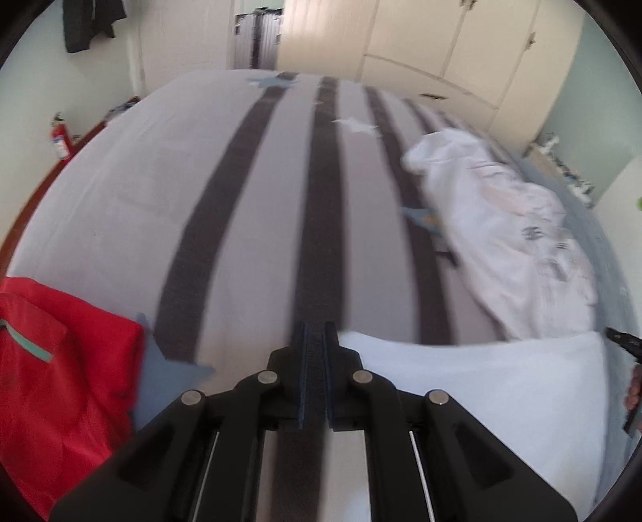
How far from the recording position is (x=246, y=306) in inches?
6.22

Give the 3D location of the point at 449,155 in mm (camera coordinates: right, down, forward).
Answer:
(157, -127, 234)

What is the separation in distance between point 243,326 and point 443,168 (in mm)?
252

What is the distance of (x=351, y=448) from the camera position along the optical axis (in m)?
0.12

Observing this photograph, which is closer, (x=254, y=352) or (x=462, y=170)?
(x=254, y=352)

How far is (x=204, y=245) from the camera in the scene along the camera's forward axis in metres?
0.18

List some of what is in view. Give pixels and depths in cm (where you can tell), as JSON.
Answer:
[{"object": "crumpled white shirt", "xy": [506, 233], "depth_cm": 20.0}, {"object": "grey striped bedspread", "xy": [249, 201], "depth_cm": 20.7}, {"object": "red garment", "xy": [52, 370]}, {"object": "flat white cloth", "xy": [474, 386], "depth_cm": 14.4}]

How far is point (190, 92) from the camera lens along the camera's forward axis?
0.35 m

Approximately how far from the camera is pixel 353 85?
45.2cm

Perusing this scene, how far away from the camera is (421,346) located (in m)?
0.16

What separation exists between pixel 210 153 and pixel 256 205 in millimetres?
104

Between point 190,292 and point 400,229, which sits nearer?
point 190,292

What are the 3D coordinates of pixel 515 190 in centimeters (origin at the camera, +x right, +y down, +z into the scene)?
(23.0, -8.5, 20.1)

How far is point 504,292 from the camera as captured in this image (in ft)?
0.58

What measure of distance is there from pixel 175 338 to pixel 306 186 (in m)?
0.17

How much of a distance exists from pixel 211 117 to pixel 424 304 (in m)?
0.36

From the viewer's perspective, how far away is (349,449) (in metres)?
0.12

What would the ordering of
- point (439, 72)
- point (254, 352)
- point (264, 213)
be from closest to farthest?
point (254, 352), point (264, 213), point (439, 72)
